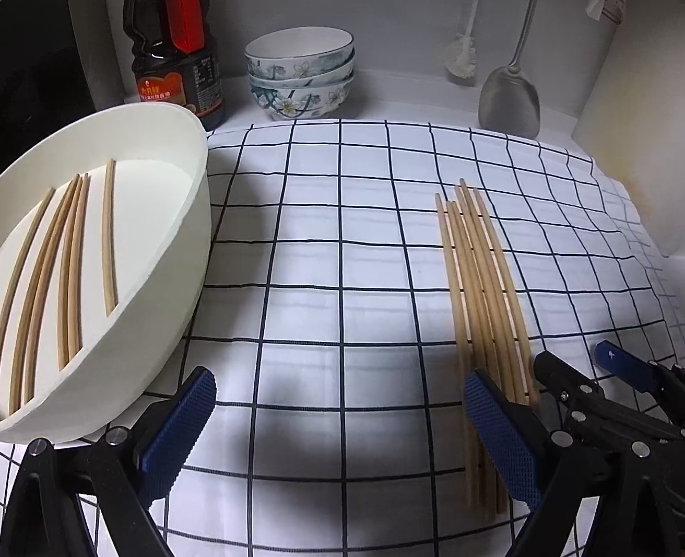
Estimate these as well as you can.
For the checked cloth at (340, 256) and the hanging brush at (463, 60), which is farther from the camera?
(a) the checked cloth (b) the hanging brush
b
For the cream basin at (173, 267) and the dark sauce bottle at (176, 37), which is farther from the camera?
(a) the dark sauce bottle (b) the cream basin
a
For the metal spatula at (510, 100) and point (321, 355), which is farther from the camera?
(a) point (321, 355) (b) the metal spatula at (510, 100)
b
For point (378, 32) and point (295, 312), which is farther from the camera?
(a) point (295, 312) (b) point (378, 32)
b
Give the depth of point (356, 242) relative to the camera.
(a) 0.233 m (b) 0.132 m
a
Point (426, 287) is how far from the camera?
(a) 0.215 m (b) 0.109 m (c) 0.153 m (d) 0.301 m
a
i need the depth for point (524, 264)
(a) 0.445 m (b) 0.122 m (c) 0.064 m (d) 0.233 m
d
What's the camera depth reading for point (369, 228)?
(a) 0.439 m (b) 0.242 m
b
